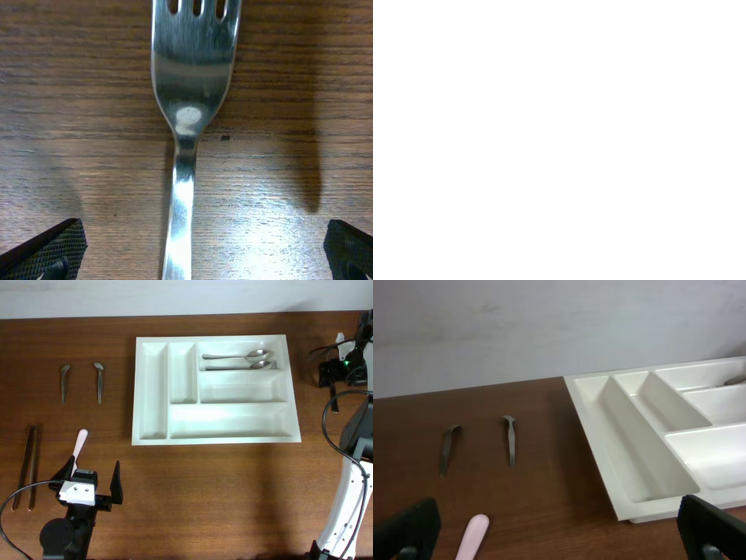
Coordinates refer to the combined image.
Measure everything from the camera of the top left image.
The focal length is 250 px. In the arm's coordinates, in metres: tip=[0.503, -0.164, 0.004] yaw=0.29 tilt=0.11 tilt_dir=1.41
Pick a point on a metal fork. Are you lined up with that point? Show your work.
Metal fork: at (189, 117)
Where the gripper would land: (200, 216)
Error right in the picture ≈ -0.005 m
Error up in the picture ≈ 0.043 m
Picture right, in the arm's axes = (cos(yaw), sin(yaw)) = (cos(0.29), sin(0.29)) = (0.958, 0.286)
Picture up, in the arm's axes = (-sin(yaw), cos(yaw)) = (-0.286, 0.958)
Move = error right · picture right + error up · picture up = -0.005 · (0.958, 0.286) + 0.043 · (-0.286, 0.958) = (-0.017, 0.040) m
Target = tip + move = (0.503, -0.164) + (-0.017, 0.040) = (0.486, -0.124) m
Distance to move = √((-0.017)² + 0.040²) = 0.043 m
Lined up (within 0.02 m)? 0.043 ≥ 0.02, so no
